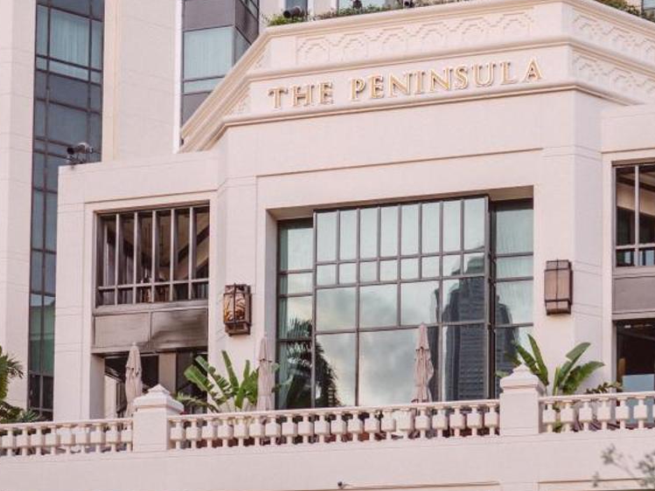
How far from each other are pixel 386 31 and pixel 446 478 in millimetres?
8423

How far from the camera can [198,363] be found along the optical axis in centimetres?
2949

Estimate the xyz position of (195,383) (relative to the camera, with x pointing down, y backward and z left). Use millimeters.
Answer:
(2374, -29817, 2276)

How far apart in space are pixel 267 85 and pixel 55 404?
7.39 m

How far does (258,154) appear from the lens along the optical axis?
30337 millimetres

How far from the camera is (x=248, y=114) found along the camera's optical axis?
30.3 meters

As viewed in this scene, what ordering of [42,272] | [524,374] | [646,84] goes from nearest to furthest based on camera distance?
[524,374], [646,84], [42,272]

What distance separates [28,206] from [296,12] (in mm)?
11646

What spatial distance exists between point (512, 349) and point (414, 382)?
1728 mm

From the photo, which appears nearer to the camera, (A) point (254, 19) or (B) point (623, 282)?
(B) point (623, 282)

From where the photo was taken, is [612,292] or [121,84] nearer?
[612,292]

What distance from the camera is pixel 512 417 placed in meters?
25.6

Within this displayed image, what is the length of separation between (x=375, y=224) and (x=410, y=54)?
9.65ft

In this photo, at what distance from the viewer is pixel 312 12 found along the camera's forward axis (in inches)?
1704

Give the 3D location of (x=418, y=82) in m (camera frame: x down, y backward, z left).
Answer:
(-2.76, -29.67, -1.53)

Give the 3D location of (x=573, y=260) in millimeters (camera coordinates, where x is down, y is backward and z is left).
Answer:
(255, -28704, -3995)

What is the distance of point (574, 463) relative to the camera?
25073mm

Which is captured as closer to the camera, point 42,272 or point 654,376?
point 654,376

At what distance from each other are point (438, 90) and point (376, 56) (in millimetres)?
1298

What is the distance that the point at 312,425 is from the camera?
26.7 meters

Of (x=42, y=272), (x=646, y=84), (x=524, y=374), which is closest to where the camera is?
(x=524, y=374)

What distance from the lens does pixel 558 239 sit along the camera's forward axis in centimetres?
2877

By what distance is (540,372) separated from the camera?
27.5 m
